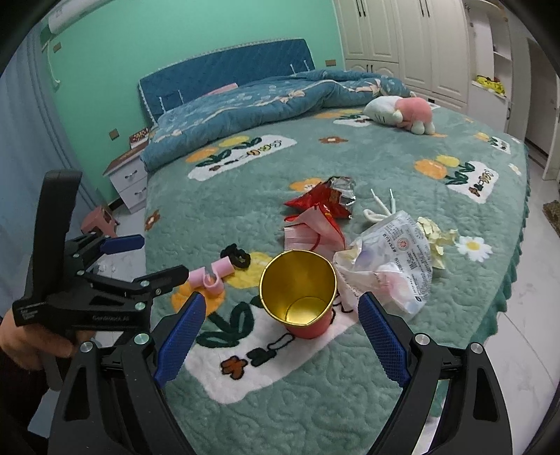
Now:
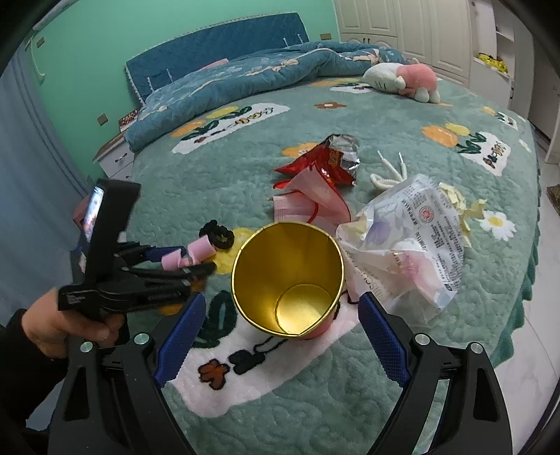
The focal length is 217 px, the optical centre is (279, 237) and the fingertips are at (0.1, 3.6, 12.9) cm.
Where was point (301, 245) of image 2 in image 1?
[306, 268]
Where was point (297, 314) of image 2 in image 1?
[302, 319]
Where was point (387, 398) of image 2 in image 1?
[371, 383]
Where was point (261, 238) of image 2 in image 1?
[278, 263]
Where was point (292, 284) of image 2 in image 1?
[299, 297]
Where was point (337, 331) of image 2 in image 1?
[333, 332]
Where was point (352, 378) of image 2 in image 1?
[345, 368]
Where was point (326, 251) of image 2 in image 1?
[325, 272]
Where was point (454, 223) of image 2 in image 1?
[424, 250]
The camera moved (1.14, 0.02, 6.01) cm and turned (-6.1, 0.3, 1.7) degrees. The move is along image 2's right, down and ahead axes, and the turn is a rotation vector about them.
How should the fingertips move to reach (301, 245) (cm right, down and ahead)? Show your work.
Same point in image 1: (306, 268)
Lens distortion: small
With the camera's turn undone = (306, 268) rotated by (6.1, -0.3, -1.7) degrees = (305, 244)
Parallax in x = 305 − 301 = 4 px, too small to triangulate
Estimated depth ≈ 15.0 cm
Right of the camera = (x − centre x) × depth / focal length = (301 − 279) × 15.0 / 217 = 1.5 cm
Down from the camera = (y − centre y) × depth / focal length = (245 − 237) × 15.0 / 217 = 0.6 cm
Offset = (right, down, depth) − fingertips = (1.5, 0.6, 15.0) − (0.1, 3.6, 12.9) = (1.4, -3.0, 2.1) cm
Would the fingertips close on that exact spot? no
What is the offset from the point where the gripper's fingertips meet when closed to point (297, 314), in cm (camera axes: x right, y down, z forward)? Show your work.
Same point in image 1: (302, 319)
Lens distortion: small
With the camera's turn undone = (302, 319) rotated by (6.1, -0.3, -1.7) degrees = (302, 293)
Parallax in y = 293 − 314 = -21 px
Pixels from centre = 293 − 237 = 56 px
Depth = (focal length × move down − pixels from centre × move ahead) / parallax = (217 × 0.02 − 56 × 6.01) / (-21) = (4.34 − 336.56) / (-21) = -332.22 / (-21) = 15.8 cm
Right of the camera ≈ 1.4 cm
Down from the camera ≈ 5.9 cm
Offset = (right, down, depth) − fingertips = (1.4, 5.9, 15.8) − (0.1, 3.6, 12.9) = (1.3, 2.3, 2.9) cm
Would the fingertips close on that exact spot? no
